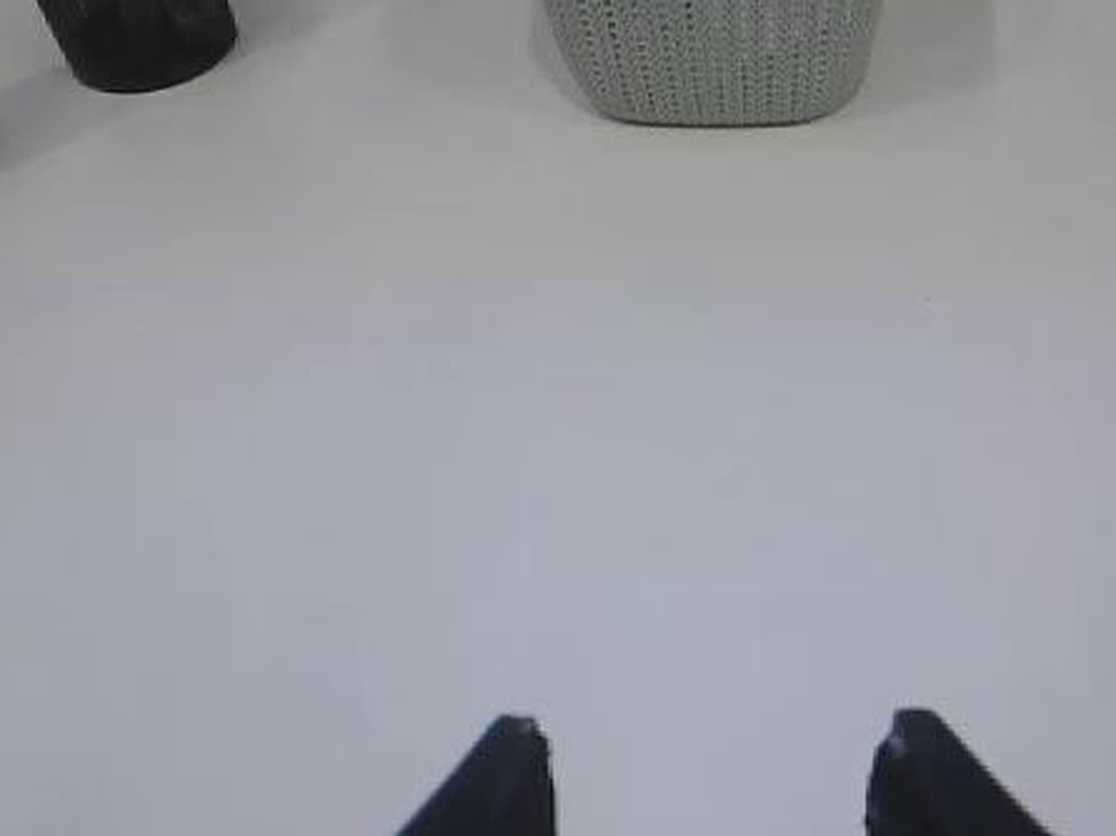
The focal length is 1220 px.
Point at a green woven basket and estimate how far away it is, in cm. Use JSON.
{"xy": [714, 26], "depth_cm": 48.3}
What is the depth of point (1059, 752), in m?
0.346
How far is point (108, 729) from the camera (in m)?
0.369
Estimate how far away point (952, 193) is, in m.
0.497
